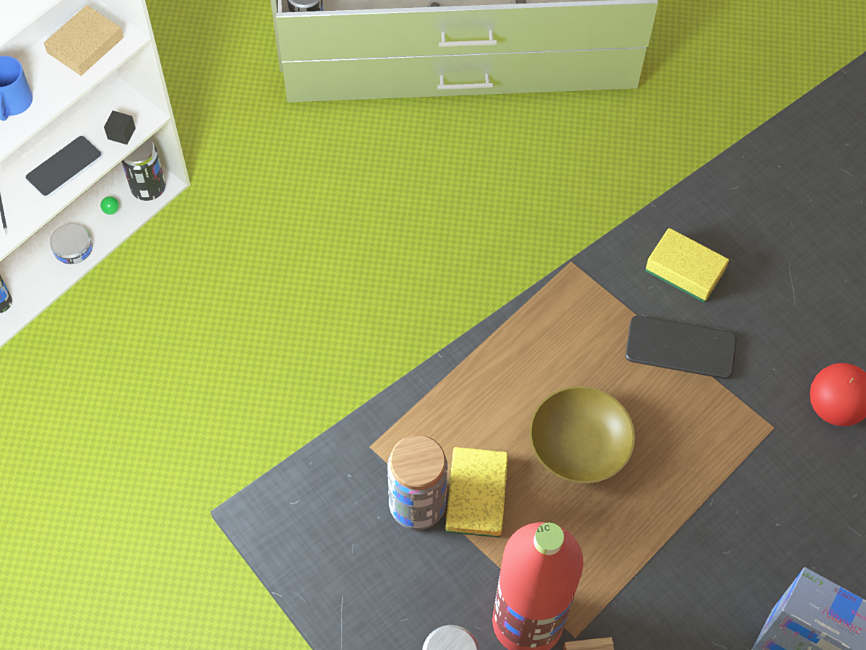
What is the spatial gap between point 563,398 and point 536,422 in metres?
0.051

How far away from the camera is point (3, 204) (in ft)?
9.196

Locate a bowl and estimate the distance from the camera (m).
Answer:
[582, 434], 1.886 m

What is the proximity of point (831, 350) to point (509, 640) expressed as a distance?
2.013 feet

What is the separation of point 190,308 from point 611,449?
1.356m

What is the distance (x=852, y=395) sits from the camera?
1.842 meters

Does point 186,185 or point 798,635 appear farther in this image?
point 186,185

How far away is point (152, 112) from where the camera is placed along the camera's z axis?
2911 mm

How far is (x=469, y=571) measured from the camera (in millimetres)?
1802

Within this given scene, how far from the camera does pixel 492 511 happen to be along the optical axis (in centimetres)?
181.3

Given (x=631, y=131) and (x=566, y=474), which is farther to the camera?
(x=631, y=131)

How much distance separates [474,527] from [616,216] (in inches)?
56.71

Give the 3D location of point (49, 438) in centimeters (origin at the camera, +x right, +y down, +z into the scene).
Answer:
(-76.3, 22.5, 285.1)

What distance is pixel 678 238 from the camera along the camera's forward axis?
6.546 ft

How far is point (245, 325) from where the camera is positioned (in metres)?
2.975

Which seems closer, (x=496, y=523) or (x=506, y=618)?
(x=506, y=618)

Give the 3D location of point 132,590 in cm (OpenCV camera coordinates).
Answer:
(-56.8, 50.1, 270.8)

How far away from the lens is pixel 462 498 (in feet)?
5.972

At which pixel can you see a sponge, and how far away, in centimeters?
(686, 265), 197.5 centimeters
